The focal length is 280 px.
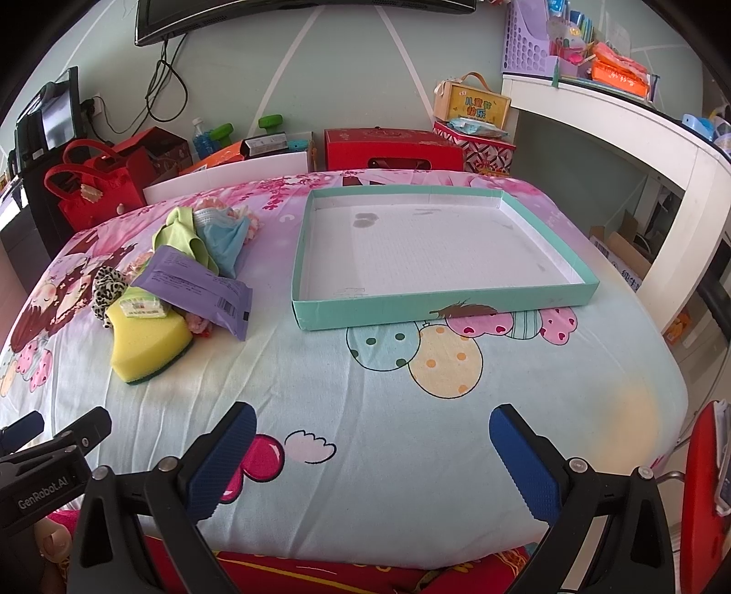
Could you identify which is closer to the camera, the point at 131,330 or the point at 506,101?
the point at 131,330

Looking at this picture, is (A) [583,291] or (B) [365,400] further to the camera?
(A) [583,291]

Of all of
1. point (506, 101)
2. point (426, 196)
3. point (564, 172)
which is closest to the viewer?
point (426, 196)

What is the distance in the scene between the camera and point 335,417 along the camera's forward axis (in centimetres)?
16.5

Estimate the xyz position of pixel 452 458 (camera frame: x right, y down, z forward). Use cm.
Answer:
(4.8, 8.0, 14.6)

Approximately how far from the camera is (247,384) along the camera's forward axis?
0.587 ft

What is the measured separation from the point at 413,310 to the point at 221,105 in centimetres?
86.5

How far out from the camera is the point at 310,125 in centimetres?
67.6

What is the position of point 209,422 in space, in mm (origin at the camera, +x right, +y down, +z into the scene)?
(-107, 66, 156)

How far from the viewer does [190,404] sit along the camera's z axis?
0.535ft

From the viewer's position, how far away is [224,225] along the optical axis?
24.2 centimetres

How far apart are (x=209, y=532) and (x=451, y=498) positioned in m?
0.14

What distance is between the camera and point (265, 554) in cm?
10.4

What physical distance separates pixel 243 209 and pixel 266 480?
0.985ft

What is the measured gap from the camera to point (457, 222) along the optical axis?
13.23 inches

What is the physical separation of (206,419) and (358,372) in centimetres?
11.1

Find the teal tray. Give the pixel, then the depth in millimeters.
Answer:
(439,302), 204 millimeters

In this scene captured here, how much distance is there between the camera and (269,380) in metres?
0.18
